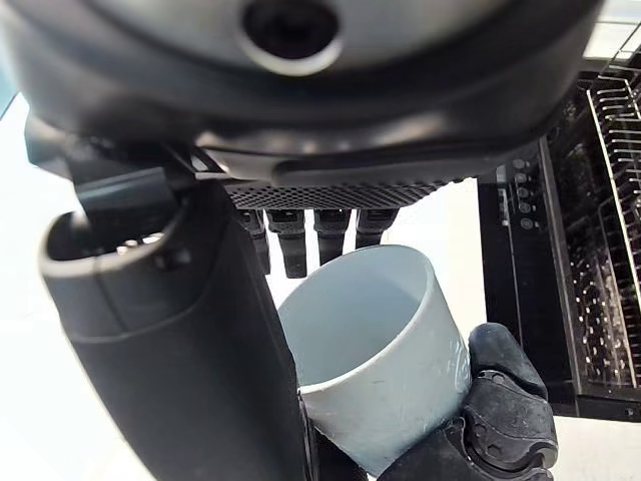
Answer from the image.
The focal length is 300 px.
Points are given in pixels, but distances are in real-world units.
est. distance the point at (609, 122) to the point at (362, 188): 23.4 inches
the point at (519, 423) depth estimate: 4.2 inches
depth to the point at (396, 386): 4.0 inches
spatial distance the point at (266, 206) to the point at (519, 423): 4.5 inches
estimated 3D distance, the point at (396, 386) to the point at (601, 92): 24.8 inches
